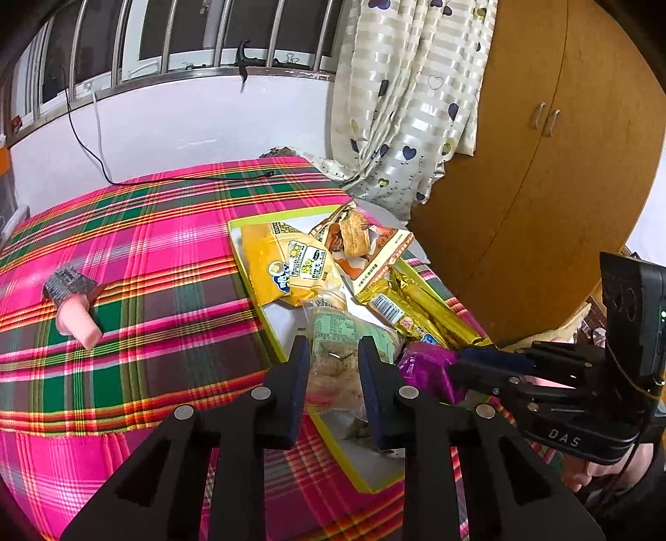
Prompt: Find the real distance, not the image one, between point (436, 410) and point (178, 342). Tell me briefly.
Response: Around 202 mm, point to point.

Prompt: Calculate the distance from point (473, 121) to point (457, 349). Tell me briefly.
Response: 877 mm or so.

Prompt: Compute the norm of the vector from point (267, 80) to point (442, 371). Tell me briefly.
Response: Straight line: 735 mm.

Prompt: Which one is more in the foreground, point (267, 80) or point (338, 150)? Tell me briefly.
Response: It's point (267, 80).

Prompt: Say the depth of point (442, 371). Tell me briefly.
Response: It's 160 mm away.

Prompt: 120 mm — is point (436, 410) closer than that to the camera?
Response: Yes.

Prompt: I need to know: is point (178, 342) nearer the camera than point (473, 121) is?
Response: Yes.

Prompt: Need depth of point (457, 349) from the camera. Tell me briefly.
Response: Roughly 188 mm.

